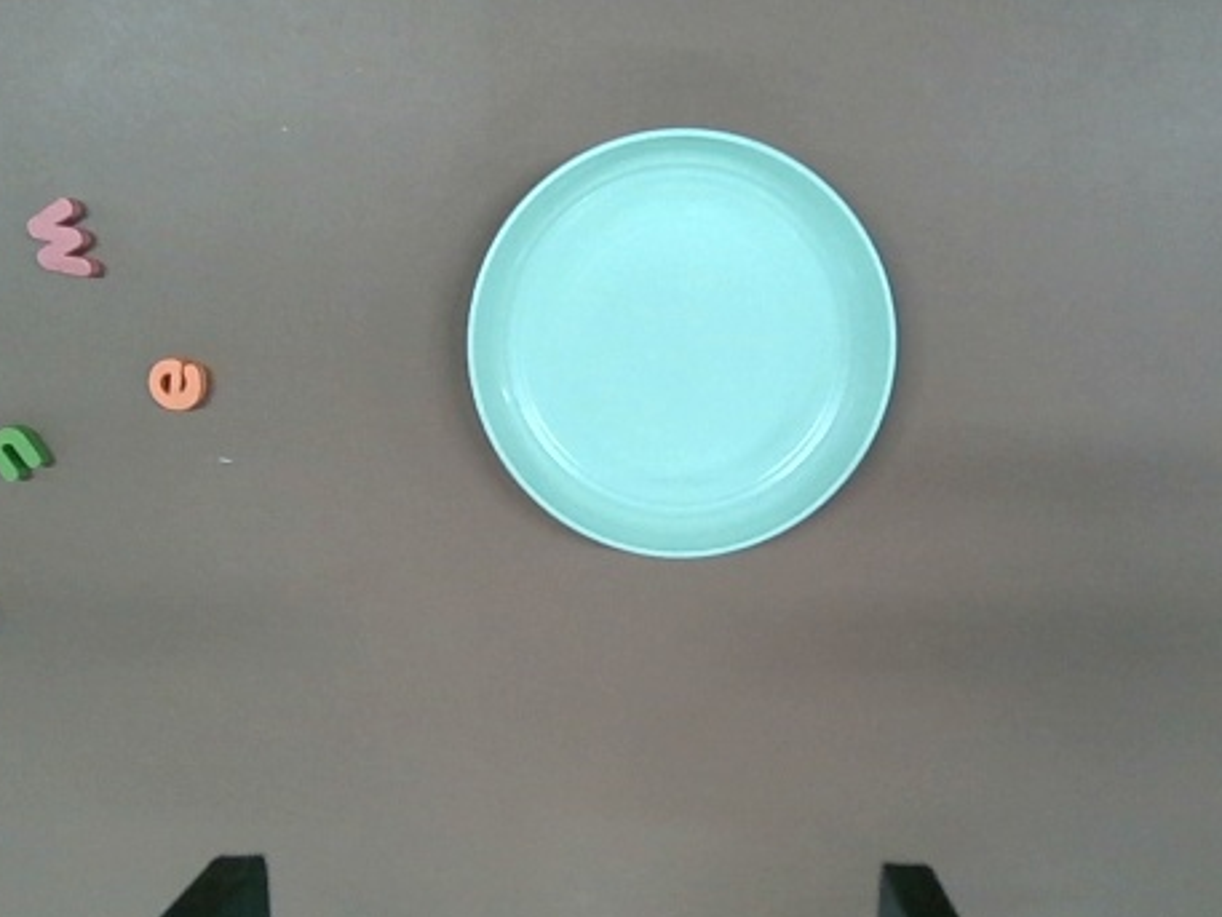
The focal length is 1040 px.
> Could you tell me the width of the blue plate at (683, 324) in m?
0.197 meters.
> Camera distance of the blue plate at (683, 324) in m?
0.495 meters.
